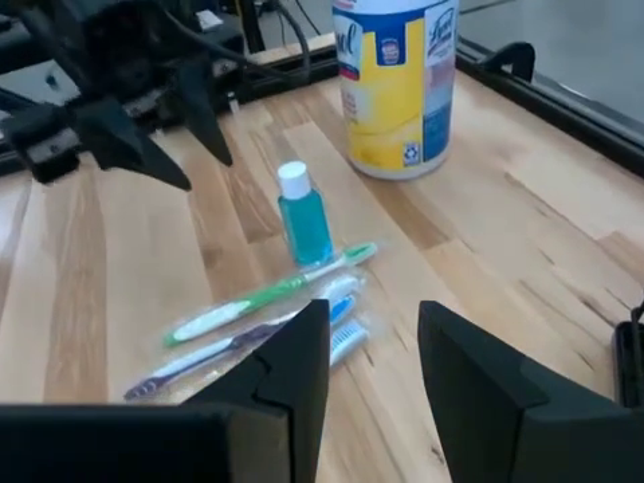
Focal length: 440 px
Of the two, the point at (384, 129) and the point at (283, 401), the farther is the point at (384, 129).
The range from the camera to the point at (289, 244) is 0.40 metres.
Measured from the camera, the farther of the point at (2, 75) and the point at (223, 230) is the point at (2, 75).
From the viewpoint of this photo, the point at (405, 440) is 0.26 metres away.
The real-world distance between the point at (223, 230) and the point at (384, 129) is approximately 0.18 metres.
The photo places the point at (44, 328) at a depth of 0.37 metres.
